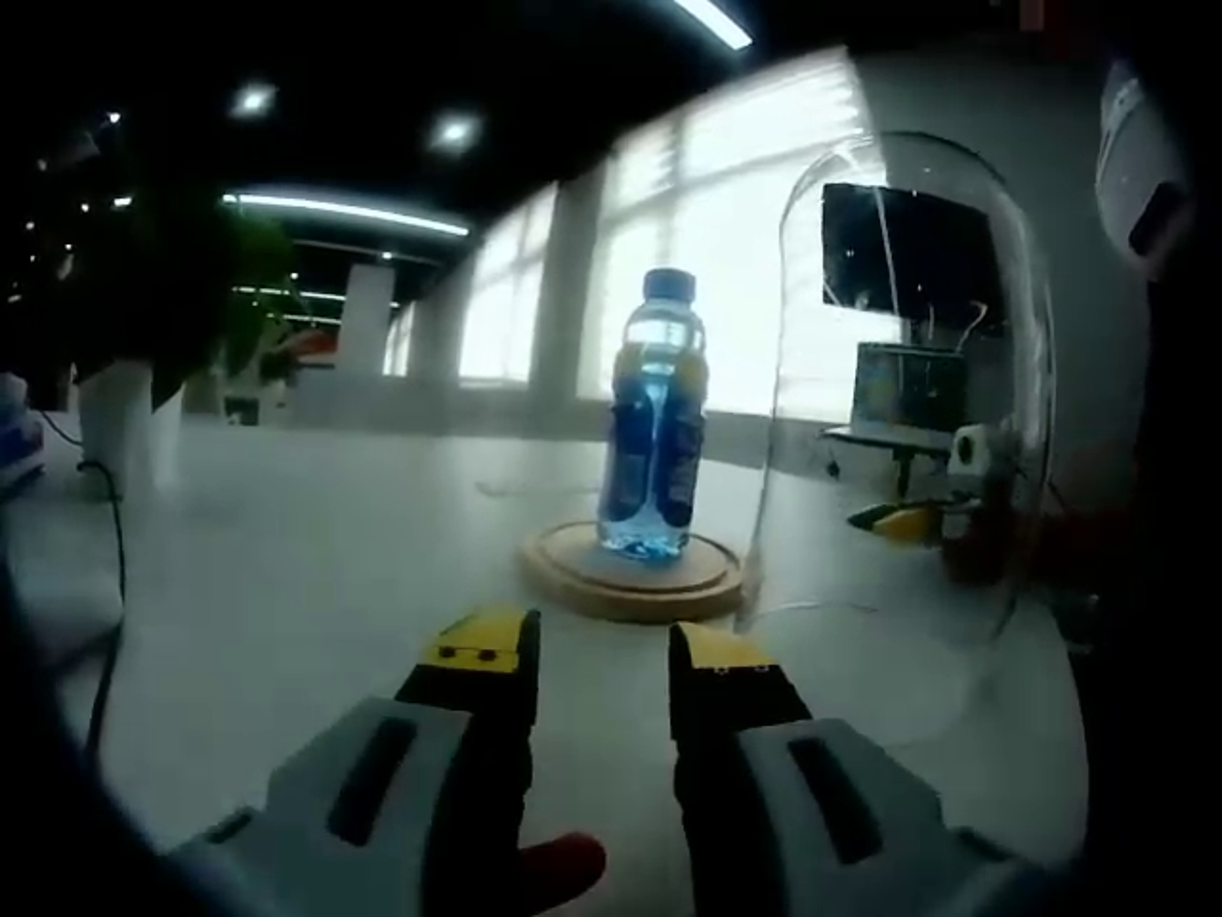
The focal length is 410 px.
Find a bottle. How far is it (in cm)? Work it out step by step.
Pixel: (659, 386)
Edge pixels: (641, 559), (673, 270)
Apparent span = √((673 - 641)² + (559 - 270)²) = 291 px
Actual span ≈ 20.6 cm
Distance from the camera = focal length × actual span / apparent span = 410 × 20.6 / 291 = 29.0 cm
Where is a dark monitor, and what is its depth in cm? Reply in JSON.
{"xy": [944, 258], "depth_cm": 71.9}
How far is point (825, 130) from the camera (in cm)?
115.5
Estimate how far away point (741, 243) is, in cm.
155.2
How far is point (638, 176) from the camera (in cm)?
200.7
